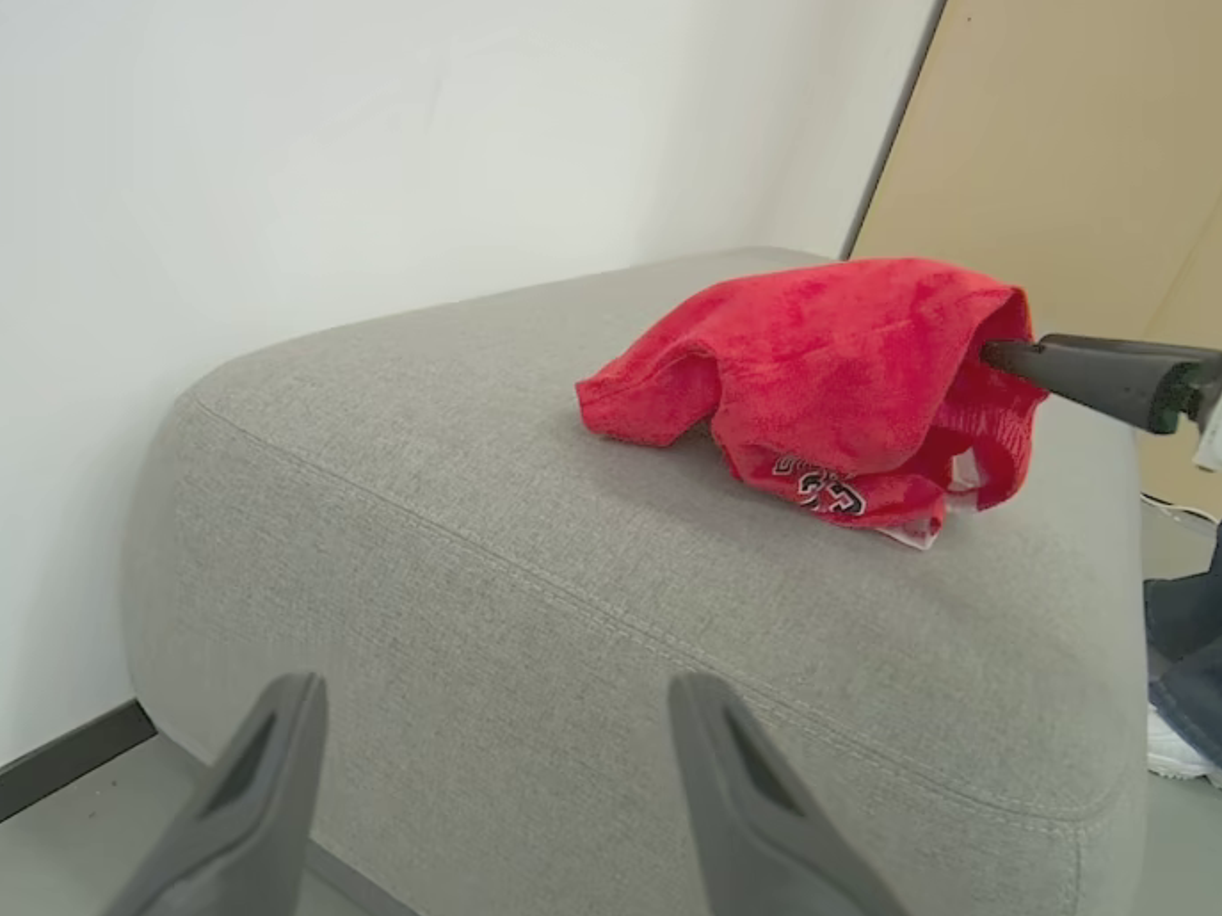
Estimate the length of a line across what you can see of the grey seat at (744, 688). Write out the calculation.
True size ≈ 51.5 cm
Endpoints: (193, 386), (1134, 902)
Apparent size = √((1134 - 193)² + (902 - 386)²) = 1073 px
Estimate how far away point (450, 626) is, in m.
0.403
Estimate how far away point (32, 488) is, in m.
0.515
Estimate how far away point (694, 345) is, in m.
0.383
